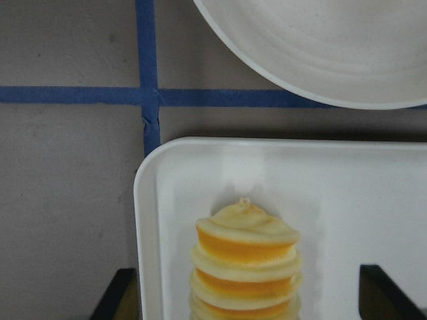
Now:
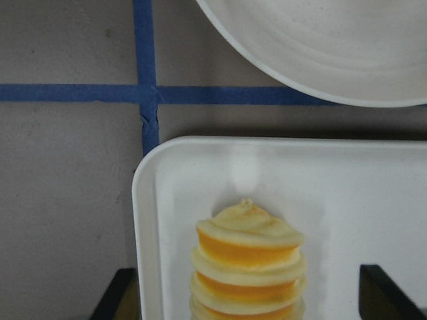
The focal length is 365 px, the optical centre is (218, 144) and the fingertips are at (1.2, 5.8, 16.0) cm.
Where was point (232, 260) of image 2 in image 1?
[231, 256]
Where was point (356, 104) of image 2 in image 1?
[349, 106]
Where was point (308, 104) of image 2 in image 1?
[303, 107]
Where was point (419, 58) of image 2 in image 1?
[410, 63]
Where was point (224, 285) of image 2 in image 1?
[222, 281]
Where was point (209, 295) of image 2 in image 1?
[209, 291]
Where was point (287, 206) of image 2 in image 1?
[284, 205]
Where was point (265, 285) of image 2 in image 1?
[262, 281]
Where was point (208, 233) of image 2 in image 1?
[207, 231]
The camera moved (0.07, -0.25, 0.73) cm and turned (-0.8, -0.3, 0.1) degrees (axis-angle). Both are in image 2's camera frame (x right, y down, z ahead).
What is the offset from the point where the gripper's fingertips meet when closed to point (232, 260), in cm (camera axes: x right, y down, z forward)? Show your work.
Same point in image 1: (231, 256)
Lens distortion: small, but the point shifts too little to triangulate reliably
Depth by eye ≈ 18.6 cm
Right of the camera = (x − centre x) × depth / focal length = (232 − 218) × 18.6 / 365 = 0.7 cm
Down from the camera = (y − centre y) × depth / focal length = (260 − 144) × 18.6 / 365 = 5.9 cm
Offset = (right, down, depth) − fingertips = (0.7, 5.9, 18.6) − (1.2, 5.8, 16.0) = (-0.5, 0.1, 2.6) cm
Between the fingers? no
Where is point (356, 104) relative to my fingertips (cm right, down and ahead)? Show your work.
Same point in image 1: (349, 106)
Lens distortion: small
With the camera's turn undone = (349, 106) rotated by (0.8, 0.3, -0.1) degrees = (351, 101)
Shift in x = 351 − 356 = -5 px, too small to triangulate
Depth by eye ≈ 16.6 cm
Right of the camera = (x − centre x) × depth / focal length = (356 − 218) × 16.6 / 365 = 6.3 cm
Down from the camera = (y − centre y) × depth / focal length = (104 − 144) × 16.6 / 365 = -1.8 cm
Offset = (right, down, depth) − fingertips = (6.3, -1.8, 16.6) − (1.2, 5.8, 16.0) = (5.1, -7.6, 0.6) cm
Between the fingers? no
